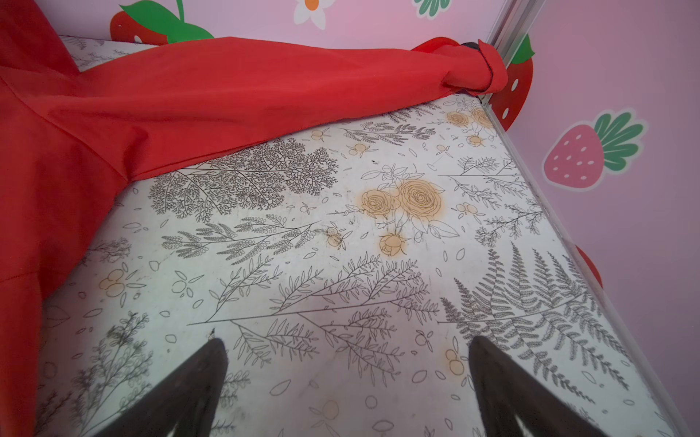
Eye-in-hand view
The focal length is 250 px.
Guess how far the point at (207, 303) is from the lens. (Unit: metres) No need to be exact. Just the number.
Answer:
0.16
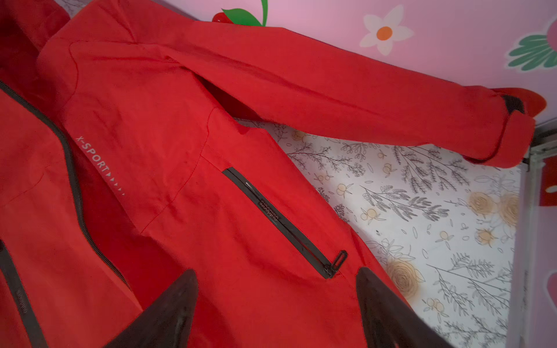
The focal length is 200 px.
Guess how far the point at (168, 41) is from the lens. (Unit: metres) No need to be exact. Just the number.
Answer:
0.29
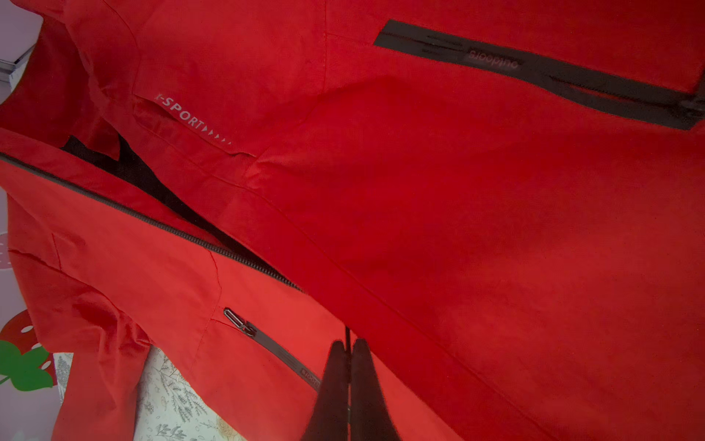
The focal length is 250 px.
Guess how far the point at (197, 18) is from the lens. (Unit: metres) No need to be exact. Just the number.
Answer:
0.18
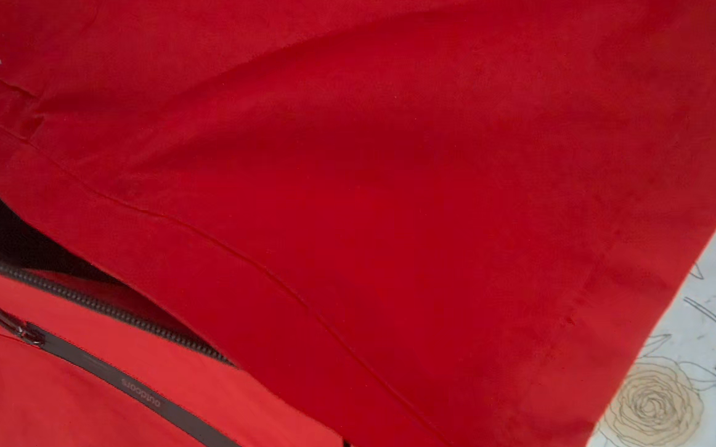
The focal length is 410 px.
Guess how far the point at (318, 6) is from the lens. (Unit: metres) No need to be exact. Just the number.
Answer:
0.18
